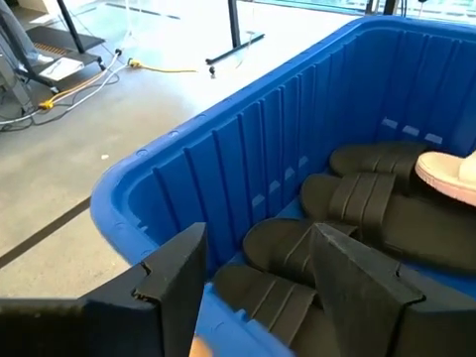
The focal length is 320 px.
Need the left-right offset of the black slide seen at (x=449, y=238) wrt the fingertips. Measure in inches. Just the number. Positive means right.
9.4

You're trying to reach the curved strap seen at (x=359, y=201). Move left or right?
right

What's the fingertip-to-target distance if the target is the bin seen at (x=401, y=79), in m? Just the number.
0.443

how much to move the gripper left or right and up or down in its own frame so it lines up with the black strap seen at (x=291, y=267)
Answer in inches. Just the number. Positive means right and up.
(2.0, -5.6)

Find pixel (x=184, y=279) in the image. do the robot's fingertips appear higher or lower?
higher

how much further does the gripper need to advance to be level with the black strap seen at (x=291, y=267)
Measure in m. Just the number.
0.189

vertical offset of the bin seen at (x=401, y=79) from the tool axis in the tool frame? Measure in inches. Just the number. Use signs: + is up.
1.5

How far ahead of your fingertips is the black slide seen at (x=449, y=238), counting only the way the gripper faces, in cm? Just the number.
22.3

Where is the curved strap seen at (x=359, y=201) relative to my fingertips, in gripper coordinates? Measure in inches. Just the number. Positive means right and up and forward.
(5.7, -3.9, 10.2)

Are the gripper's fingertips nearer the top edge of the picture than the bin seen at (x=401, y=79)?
no

